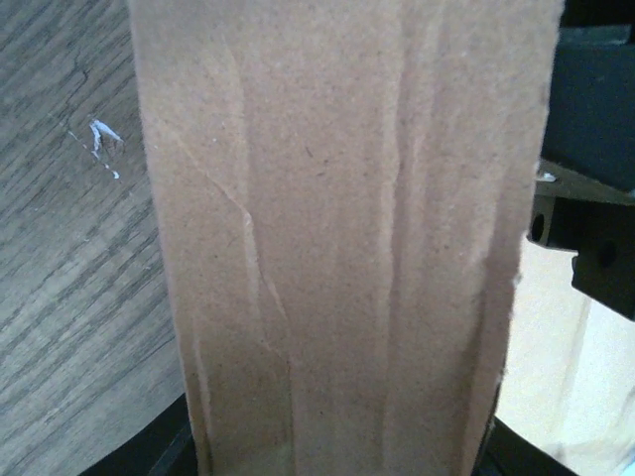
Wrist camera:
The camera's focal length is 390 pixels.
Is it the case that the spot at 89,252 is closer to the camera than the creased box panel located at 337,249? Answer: nope
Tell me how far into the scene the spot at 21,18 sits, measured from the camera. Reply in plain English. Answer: Estimated at 138 millimetres.
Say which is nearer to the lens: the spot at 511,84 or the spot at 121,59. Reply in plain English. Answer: the spot at 511,84
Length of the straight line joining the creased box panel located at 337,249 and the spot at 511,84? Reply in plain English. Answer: I get 27 millimetres.
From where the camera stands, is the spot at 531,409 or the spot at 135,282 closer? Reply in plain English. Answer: The spot at 135,282 sits closer.
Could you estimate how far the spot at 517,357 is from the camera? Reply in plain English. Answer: Depth: 202 millimetres.
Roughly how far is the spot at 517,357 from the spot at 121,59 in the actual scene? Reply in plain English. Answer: My estimate is 228 millimetres.
